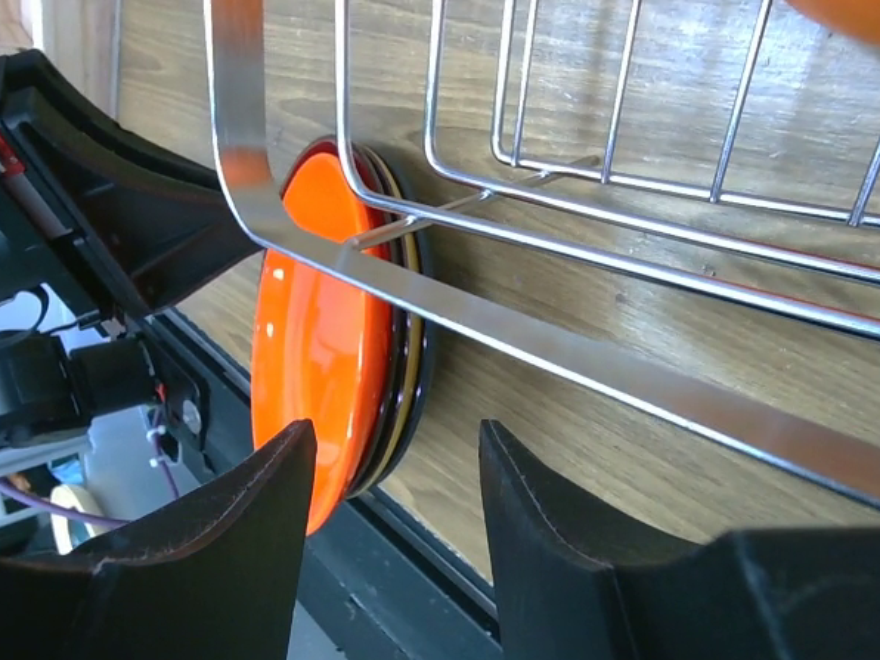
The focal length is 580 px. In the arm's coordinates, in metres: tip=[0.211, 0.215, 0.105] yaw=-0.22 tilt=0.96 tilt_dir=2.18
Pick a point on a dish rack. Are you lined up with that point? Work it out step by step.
Dish rack: pixel (839, 461)
Where the gripper would land if it went straight down: (585, 360)
Offset right in the image ~ 0.094 m
Offset up in the image ~ 0.030 m (as if seen from straight overhead; perspective puts the point's pixel below the landing spot)
Image right, in the arm's axes = (cos(yaw), sin(yaw)) = (cos(-0.22), sin(-0.22)) = (0.976, -0.218)
Image up, in the arm's axes = (-sin(yaw), cos(yaw)) = (0.218, 0.976)
Move = offset right * image right + offset up * image up = 0.094 * (0.976, -0.218) + 0.030 * (0.218, 0.976) = (0.098, 0.009) m
New position = tip + move = (0.211, 0.215) + (0.098, 0.009) = (0.309, 0.224) m
Distance to move = sqrt(0.098**2 + 0.009**2) = 0.098 m
Lined up (within 0.02 m)? 0.098 >= 0.02, so no
